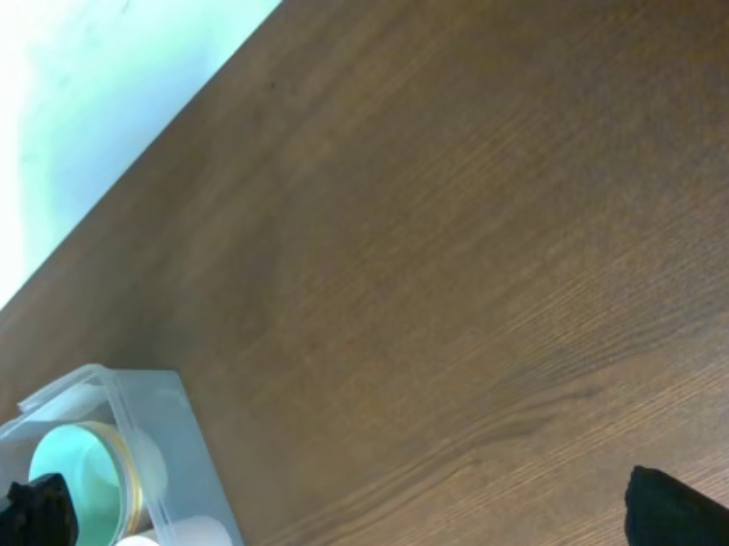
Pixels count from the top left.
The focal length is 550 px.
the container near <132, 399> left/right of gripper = left
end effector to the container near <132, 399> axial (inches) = 12.0
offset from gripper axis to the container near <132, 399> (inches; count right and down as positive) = -6.7, 7.4
